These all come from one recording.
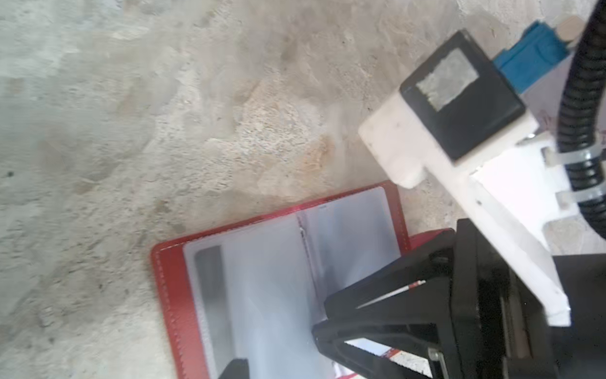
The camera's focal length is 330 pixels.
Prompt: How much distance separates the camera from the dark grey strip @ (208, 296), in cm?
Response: 17.2 centimetres

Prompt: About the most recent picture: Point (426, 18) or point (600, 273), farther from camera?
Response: point (426, 18)

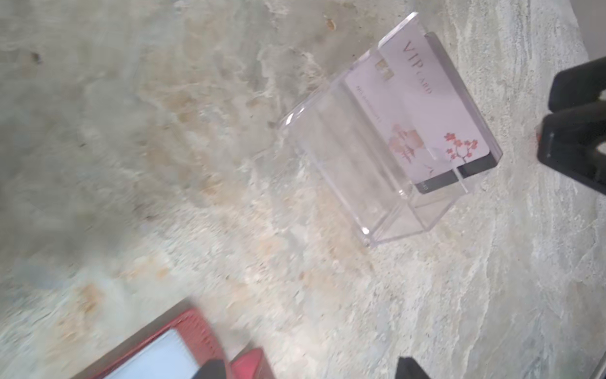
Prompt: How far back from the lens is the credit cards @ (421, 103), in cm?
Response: 20.2 centimetres

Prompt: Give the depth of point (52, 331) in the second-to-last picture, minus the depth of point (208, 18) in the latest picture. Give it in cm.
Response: -6.1 centimetres

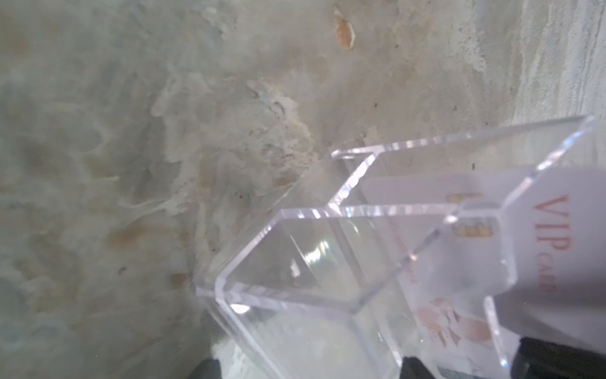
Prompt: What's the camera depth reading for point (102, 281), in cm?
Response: 8.0 centimetres

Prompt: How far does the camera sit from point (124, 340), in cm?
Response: 8.5 centimetres

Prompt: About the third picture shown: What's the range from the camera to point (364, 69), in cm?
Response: 11.9 centimetres

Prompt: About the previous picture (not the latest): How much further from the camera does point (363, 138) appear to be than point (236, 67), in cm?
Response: 3.6 centimetres

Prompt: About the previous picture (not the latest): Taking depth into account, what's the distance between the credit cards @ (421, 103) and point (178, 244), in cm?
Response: 16.5 centimetres

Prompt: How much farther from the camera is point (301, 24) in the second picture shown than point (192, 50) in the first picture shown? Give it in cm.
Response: 4.8 centimetres

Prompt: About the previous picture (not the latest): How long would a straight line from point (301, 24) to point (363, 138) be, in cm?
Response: 8.8 centimetres

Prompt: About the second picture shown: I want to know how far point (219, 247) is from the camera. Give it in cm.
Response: 19.5 centimetres

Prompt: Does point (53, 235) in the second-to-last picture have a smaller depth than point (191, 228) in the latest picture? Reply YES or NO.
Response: NO

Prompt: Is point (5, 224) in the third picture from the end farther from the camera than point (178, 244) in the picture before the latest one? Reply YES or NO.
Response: NO

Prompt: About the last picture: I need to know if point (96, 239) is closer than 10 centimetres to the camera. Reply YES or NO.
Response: YES

